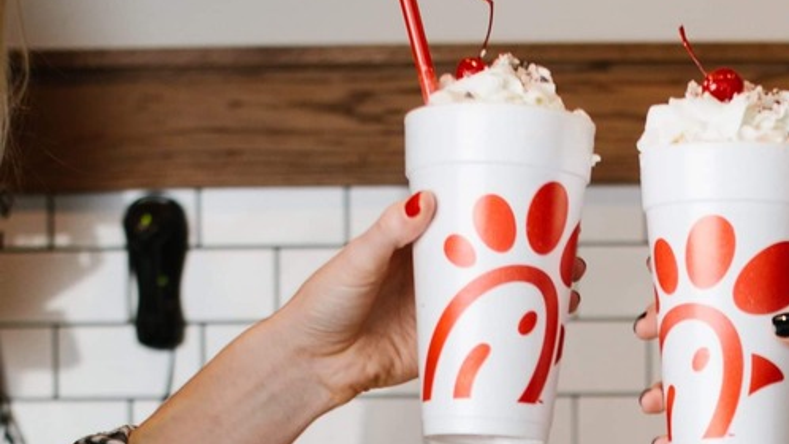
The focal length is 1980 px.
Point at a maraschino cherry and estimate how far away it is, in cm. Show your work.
Location: (476, 59)
Endpoints: (461, 78), (491, 0)
Apparent size = sqrt((491 - 461)^2 + (78 - 0)^2) = 84 px
True size: about 4.1 cm
Distance from the camera = focal length * true size / apparent size = 1980 * 4.1 / 84 = 96.6 cm
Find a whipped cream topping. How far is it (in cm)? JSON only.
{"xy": [735, 119], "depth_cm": 94.5}
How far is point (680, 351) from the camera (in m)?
0.95
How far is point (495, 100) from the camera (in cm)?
96.2
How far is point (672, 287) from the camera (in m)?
0.96
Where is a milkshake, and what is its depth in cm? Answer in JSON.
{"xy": [732, 268], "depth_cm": 93.9}
